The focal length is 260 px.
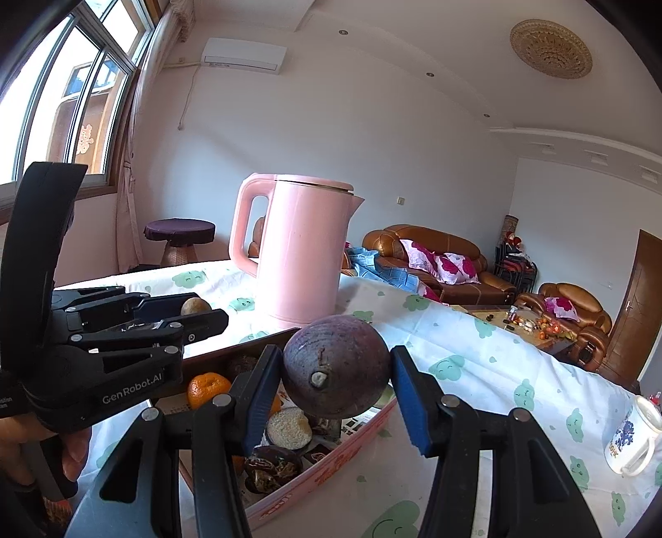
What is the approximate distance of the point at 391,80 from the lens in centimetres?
220.0

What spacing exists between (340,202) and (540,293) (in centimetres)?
393.3

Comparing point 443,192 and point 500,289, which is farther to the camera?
point 443,192

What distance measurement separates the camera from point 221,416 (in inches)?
2.61

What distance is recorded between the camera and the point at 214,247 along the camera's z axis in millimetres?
2248

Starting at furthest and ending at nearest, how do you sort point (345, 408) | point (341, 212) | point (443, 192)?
point (443, 192), point (341, 212), point (345, 408)

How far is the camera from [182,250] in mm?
1696

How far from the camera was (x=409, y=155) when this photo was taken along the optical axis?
2661mm

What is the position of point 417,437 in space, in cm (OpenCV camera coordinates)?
(2.8, 5.1, 7.1)

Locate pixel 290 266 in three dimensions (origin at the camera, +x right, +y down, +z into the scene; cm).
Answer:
(-6.3, -2.7, 36.2)

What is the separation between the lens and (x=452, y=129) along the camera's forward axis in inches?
107.29

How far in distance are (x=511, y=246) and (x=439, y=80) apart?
2.725 meters

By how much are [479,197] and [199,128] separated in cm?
380.9

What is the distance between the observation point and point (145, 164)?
1663 millimetres

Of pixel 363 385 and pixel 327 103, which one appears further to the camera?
pixel 327 103

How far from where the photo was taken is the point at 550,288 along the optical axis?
8.862ft

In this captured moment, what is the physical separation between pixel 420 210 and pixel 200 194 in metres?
2.537

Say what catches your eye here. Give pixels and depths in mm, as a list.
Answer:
- larger purple fruit (337, 368): 95 mm
